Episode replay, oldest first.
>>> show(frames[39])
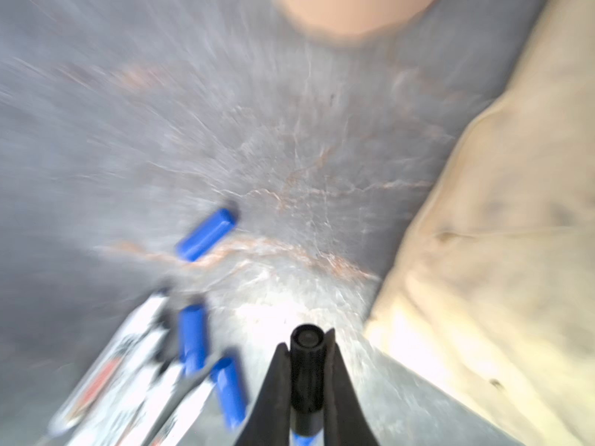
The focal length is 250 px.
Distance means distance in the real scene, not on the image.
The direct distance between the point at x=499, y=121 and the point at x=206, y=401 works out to 8.7 inches.
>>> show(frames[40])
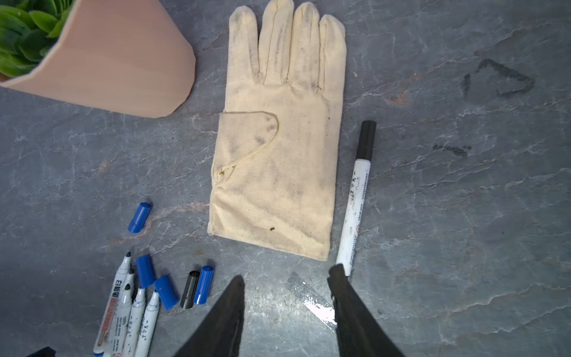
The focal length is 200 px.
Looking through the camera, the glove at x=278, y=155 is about 8.2 inches away.
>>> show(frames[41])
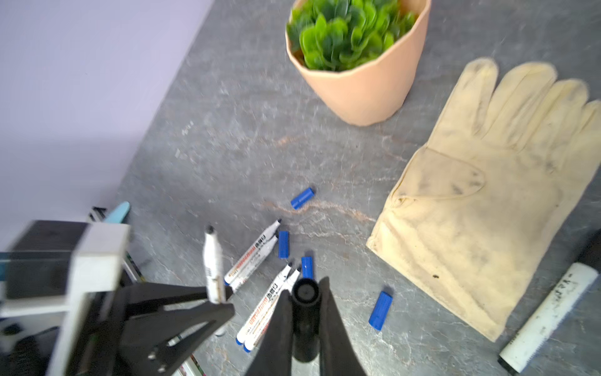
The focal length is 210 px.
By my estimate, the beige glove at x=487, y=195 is 8.3 inches from the camera.
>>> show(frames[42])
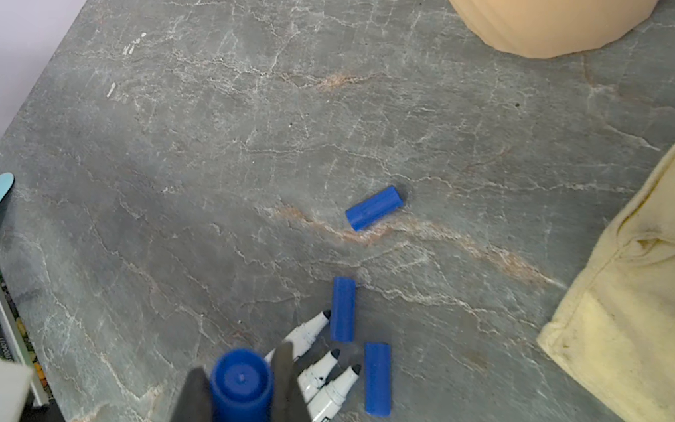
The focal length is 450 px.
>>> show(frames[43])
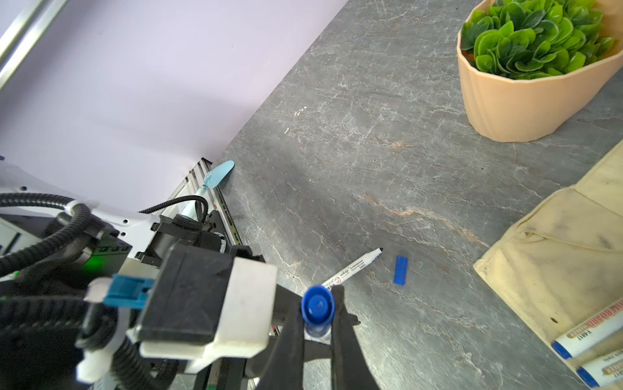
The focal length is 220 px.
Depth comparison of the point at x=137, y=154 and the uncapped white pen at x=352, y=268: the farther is the point at x=137, y=154.
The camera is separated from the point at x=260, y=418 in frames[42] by 3.4 inches.
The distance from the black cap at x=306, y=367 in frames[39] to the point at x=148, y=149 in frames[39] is 5.8 inches.
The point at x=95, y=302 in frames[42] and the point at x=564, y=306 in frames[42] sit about 13.6 inches from each other.
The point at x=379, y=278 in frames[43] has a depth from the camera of 12.0 inches.
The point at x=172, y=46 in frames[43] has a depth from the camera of 19.6 inches.
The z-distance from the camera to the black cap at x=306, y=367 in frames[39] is 3.2 inches.
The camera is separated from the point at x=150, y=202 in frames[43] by 26.8 inches.
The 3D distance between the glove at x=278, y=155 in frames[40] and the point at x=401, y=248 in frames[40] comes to 5.5 inches.
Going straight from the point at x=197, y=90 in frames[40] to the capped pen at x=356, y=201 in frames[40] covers 8.7 inches.
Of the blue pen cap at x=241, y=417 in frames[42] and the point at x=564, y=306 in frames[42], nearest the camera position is the blue pen cap at x=241, y=417 in frames[42].
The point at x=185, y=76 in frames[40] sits 8.9 inches from the camera.
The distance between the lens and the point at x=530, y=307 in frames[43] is 8.7 inches.
